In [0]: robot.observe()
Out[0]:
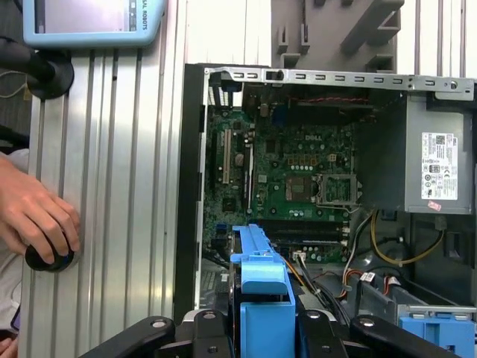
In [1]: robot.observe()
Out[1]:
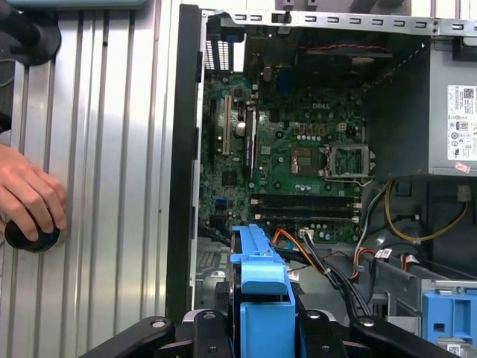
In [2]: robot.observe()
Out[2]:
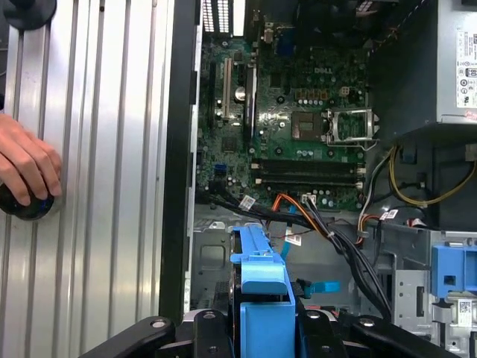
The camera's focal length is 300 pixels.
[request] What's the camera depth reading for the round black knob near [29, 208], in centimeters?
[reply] The round black knob near [29, 208] sits about 38.8 centimeters away.
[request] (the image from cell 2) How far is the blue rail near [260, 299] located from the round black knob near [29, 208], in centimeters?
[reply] I get 39.1 centimeters.
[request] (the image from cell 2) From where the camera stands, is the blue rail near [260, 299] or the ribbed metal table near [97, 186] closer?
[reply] It's the blue rail.
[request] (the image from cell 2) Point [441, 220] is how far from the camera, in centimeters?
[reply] The depth is 40.6 centimeters.
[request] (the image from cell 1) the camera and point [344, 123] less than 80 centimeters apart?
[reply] Yes
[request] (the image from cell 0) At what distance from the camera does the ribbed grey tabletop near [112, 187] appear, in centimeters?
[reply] 49.4 centimeters.
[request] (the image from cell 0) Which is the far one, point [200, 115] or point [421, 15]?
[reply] The more distant is point [421, 15].
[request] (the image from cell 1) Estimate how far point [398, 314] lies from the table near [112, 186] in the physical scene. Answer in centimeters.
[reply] Somewhere around 41.8 centimeters.
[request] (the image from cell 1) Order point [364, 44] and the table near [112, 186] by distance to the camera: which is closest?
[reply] It looks like point [364, 44] is nearer.
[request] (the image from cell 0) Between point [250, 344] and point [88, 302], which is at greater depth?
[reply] Point [88, 302], it's more distant.
